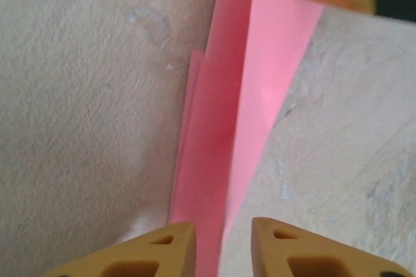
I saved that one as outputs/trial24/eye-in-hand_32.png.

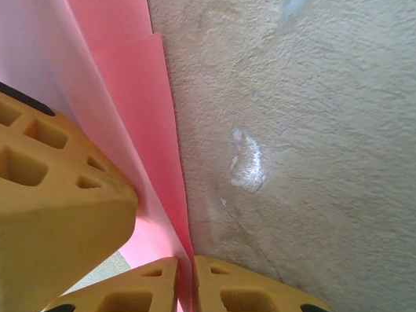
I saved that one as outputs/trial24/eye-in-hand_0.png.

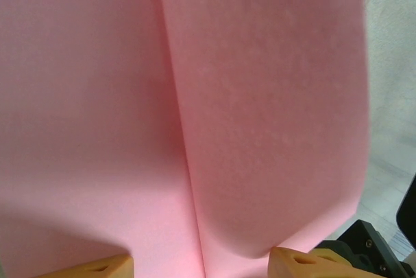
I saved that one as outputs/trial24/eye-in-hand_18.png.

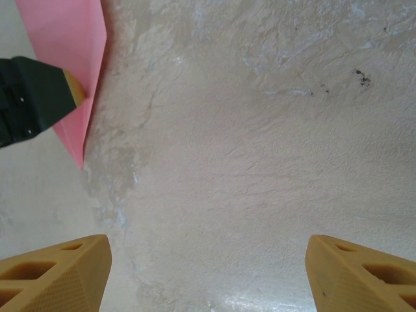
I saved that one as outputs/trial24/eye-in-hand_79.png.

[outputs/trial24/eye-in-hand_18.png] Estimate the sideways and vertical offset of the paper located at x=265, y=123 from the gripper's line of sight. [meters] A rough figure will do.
Right 0.02 metres and up 0.05 metres
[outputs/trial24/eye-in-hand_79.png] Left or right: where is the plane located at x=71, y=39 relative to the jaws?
Left
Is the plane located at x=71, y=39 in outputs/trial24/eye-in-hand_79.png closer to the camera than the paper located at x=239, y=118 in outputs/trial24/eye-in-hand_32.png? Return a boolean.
False
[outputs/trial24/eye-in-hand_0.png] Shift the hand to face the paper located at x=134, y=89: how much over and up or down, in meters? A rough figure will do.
Left 0.02 metres and up 0.05 metres
